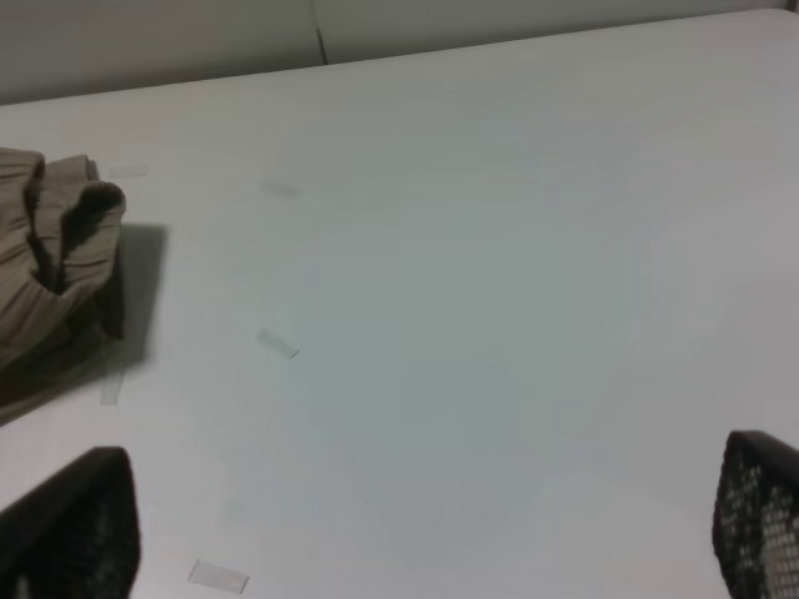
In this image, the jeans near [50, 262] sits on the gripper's left.
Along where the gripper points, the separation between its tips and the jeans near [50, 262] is 33.8 centimeters.
